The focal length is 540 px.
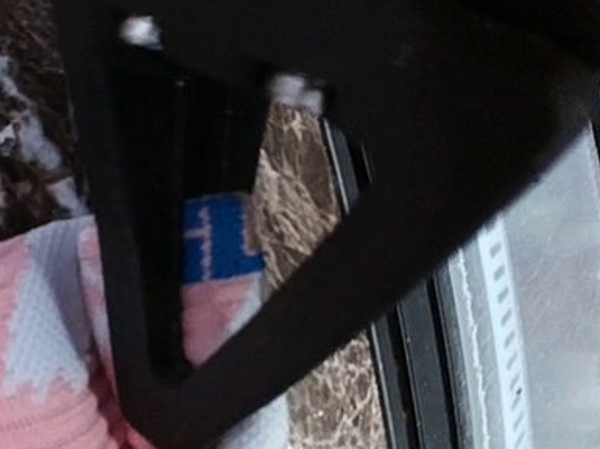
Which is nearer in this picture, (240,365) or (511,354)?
(240,365)

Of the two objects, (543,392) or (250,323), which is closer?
(250,323)

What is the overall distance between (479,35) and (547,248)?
31.3 centimetres

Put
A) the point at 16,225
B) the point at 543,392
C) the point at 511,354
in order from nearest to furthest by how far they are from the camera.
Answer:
the point at 16,225, the point at 511,354, the point at 543,392

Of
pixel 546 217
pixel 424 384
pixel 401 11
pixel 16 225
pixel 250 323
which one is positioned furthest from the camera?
pixel 546 217

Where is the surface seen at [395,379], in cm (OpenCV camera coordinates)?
(3.1, 4.9, 16.3)

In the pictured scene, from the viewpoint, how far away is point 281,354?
0.06 metres

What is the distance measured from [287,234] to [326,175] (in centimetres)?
2.6

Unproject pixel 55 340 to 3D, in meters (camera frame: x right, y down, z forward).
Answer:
(-0.037, 0.018, 0.075)

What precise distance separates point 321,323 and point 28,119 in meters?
0.07

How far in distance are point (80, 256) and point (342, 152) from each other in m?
0.09

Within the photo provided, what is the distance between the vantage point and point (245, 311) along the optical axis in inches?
2.95

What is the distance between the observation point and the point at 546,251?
310mm

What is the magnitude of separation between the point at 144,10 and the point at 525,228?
0.887 ft

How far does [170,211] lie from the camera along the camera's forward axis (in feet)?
0.23

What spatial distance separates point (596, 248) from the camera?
1.532 feet

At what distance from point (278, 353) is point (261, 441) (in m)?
0.03

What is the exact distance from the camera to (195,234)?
0.07 meters

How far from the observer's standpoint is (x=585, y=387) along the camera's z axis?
1.247 feet

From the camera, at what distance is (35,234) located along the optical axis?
7.8 cm

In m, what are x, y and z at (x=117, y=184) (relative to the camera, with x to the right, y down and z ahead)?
(-0.023, -0.005, 0.064)

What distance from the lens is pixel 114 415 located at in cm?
8.2
